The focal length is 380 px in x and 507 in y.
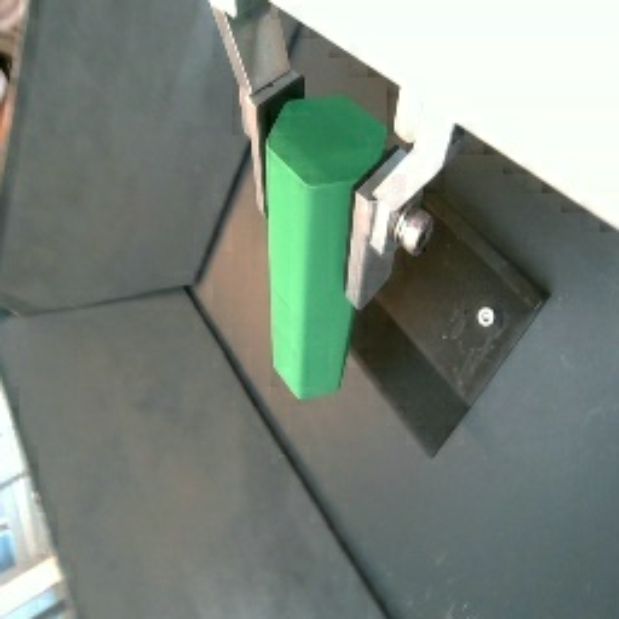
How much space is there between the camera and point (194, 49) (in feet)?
1.133

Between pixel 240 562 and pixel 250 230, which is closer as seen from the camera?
pixel 240 562

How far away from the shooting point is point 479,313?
0.255 meters

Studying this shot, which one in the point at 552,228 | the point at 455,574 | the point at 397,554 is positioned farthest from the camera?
the point at 397,554

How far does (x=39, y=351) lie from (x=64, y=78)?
0.738 ft

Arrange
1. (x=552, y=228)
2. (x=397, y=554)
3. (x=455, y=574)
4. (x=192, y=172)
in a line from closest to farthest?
(x=552, y=228) → (x=455, y=574) → (x=397, y=554) → (x=192, y=172)

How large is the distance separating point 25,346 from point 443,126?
49.4cm

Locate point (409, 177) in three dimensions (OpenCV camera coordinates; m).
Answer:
(0.029, -0.026, 0.100)

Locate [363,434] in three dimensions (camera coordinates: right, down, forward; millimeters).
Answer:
(53, 80, 324)

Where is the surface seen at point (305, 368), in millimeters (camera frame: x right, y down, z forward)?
(1, 20, 166)

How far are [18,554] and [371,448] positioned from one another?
73.6 cm

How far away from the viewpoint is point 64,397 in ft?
1.317

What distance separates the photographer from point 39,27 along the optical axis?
1.116 feet

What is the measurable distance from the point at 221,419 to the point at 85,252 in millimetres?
212

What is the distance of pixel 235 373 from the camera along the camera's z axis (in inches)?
15.95

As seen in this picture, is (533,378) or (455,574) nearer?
(533,378)

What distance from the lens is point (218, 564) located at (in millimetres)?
329

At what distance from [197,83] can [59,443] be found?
0.997ft

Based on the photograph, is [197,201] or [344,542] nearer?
[344,542]

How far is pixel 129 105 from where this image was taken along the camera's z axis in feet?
1.193

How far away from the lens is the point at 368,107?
0.310m

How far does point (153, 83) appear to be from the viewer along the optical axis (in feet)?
1.167

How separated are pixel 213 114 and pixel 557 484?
14.26 inches
